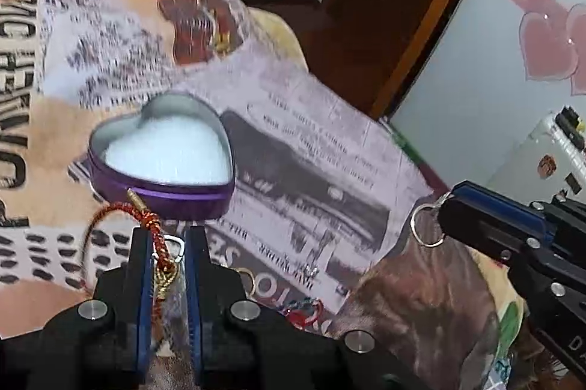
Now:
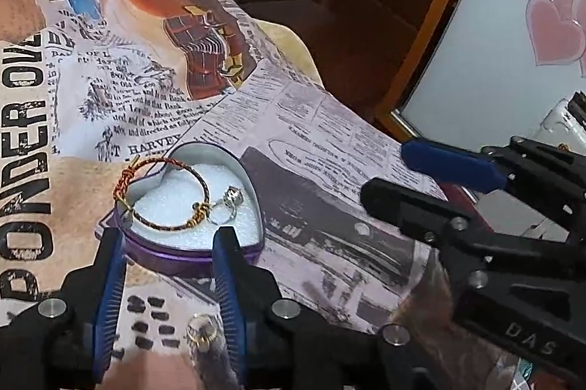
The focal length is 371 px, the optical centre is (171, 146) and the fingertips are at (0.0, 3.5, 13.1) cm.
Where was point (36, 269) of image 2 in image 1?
[7, 197]
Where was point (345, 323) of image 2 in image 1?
[313, 282]
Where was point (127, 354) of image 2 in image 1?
[85, 284]
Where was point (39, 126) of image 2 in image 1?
[26, 72]
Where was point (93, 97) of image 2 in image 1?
[81, 51]
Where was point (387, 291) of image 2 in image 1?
[358, 254]
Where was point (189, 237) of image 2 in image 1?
[160, 173]
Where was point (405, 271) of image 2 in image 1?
[378, 237]
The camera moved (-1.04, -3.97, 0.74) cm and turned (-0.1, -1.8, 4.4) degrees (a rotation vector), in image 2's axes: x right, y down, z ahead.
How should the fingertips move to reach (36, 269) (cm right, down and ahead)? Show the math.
Match in image 1: (7, 197)
Lens distortion: too large to triangulate
Estimated depth: about 22.3 cm
Right of the camera: about -8.8 cm
Down from the camera: about 8.1 cm
Offset = (right, down, depth) - fingertips = (-8.8, 8.1, 22.3) - (0.0, 3.5, 13.1) = (-8.8, 4.6, 9.2) cm
Would closing now pinch that exact spot? no
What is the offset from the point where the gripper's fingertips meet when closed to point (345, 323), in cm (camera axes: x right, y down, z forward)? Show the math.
Match in image 1: (313, 282)
Lens distortion: too large to triangulate
Estimated depth: about 20.7 cm
Right of the camera: about 11.7 cm
Down from the camera: about 11.9 cm
Offset = (right, down, depth) - fingertips = (11.7, 11.9, 20.7) - (0.0, 3.5, 13.1) = (11.7, 8.4, 7.6) cm
Would closing now pinch that exact spot? no
